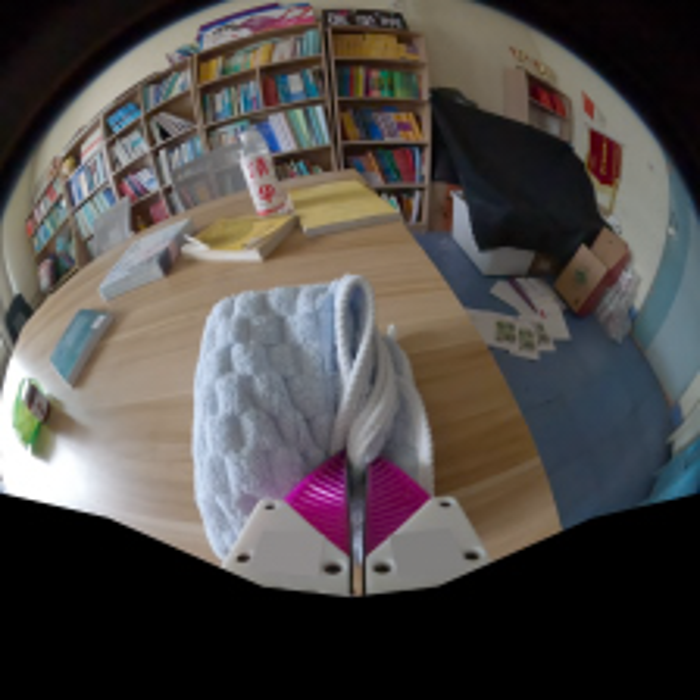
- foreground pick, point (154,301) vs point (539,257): point (154,301)
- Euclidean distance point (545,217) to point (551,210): 0.128 m
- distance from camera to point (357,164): 1.514 m
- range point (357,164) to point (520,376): 1.597 m
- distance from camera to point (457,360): 0.262 m
